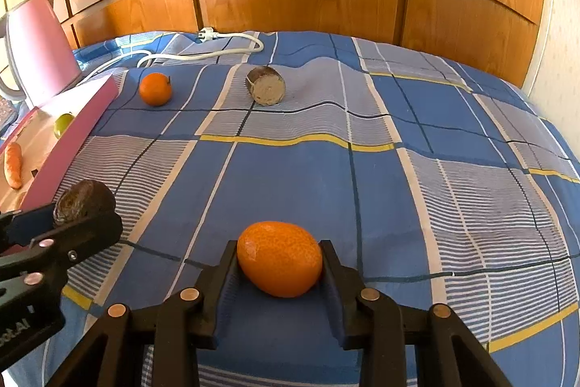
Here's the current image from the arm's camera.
**What does the orange at (278, 255) measure across? No need to be exact.**
4 cm

**From the camera's point of view, which is nearer: the orange at (278, 255) or the cut brown cylinder at (267, 87)?**
the orange

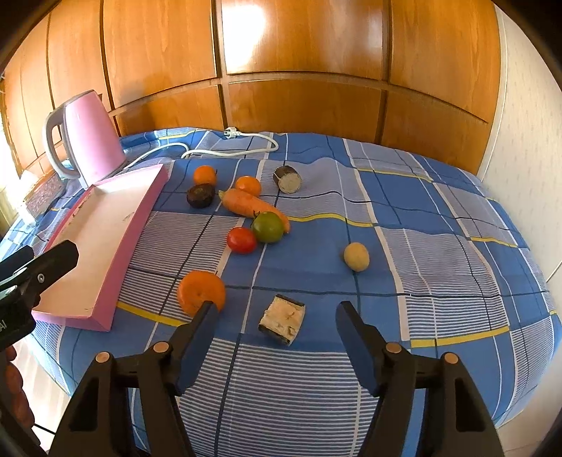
**What does the red tomato at (241, 240) measure across? No need to be exact.**
3 cm

**From the camera's point of view, which is nearer: the blue checked cloth at (453, 278) or the orange at (197, 288)?**
the orange

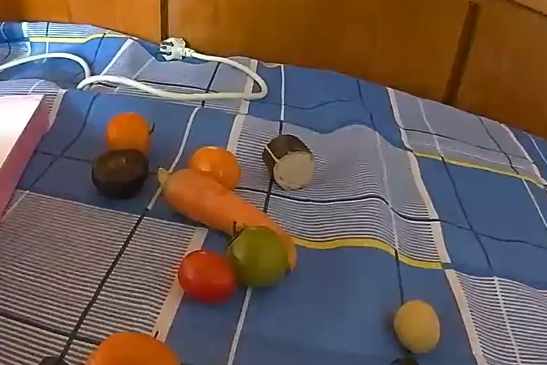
**From the camera's point of view, which is nearer: the red tomato at (204, 276) or the carrot at (193, 192)?**
the red tomato

